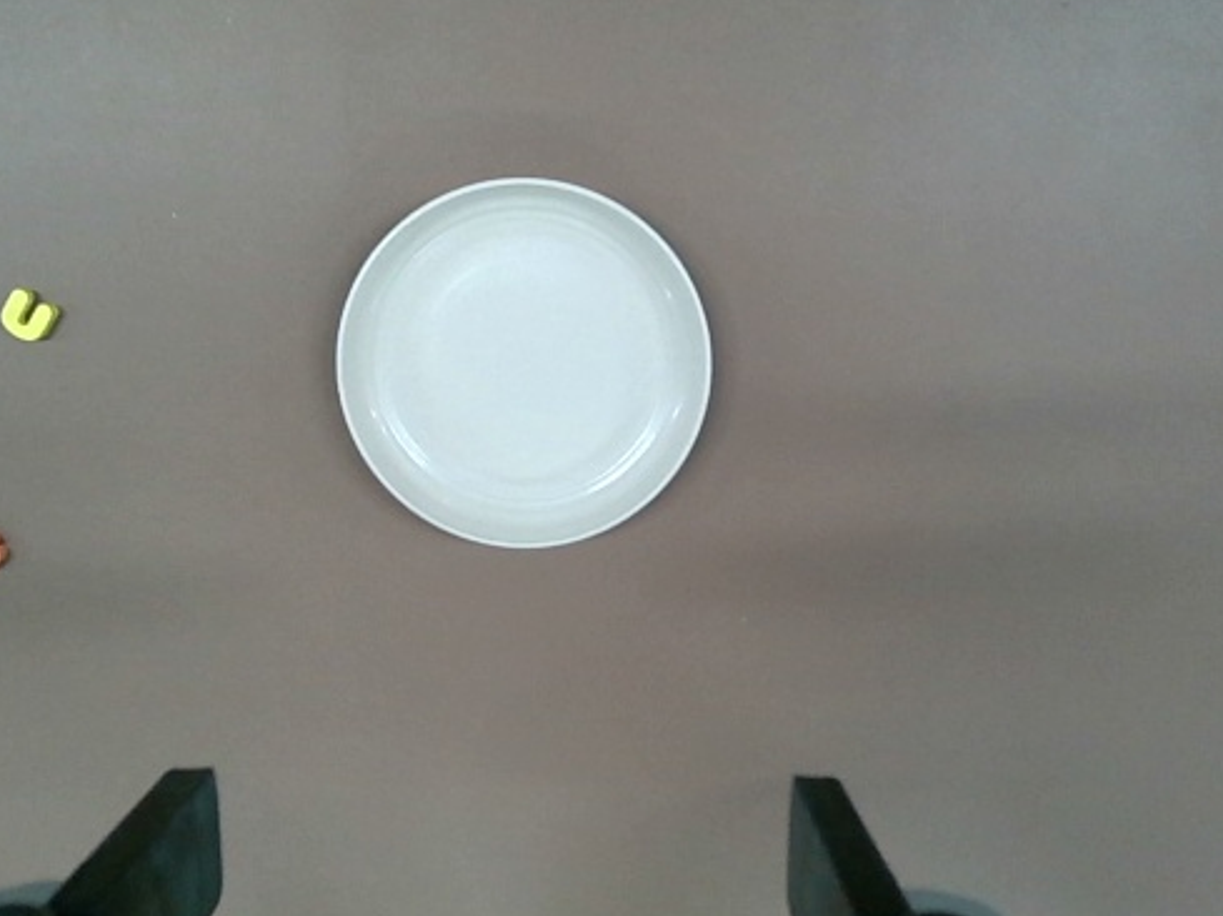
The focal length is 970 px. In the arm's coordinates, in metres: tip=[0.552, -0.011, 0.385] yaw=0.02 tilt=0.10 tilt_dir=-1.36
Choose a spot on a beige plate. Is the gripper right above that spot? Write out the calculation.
Beige plate: pixel (523, 361)
Going straight down, the gripper lands at: (536, 403)
Error right in the picture ≈ -0.007 m
Error up in the picture ≈ 0.023 m
Picture right, in the arm's axes = (cos(yaw), sin(yaw)) = (cos(0.02), sin(0.02)) = (1.000, 0.020)
Picture up, in the arm's axes = (-sin(yaw), cos(yaw)) = (-0.020, 1.000)
Move = error right × picture right + error up × picture up = -0.007 × (1.000, 0.020) + 0.023 × (-0.020, 1.000) = (-0.007, 0.023) m
New position = tip + move = (0.552, -0.011) + (-0.007, 0.023) = (0.545, 0.012) m
Length of the move = √((-0.007)² + 0.023²) = 0.024 m
Lined up (within 0.02 m)? 0.024 ≥ 0.02, so no
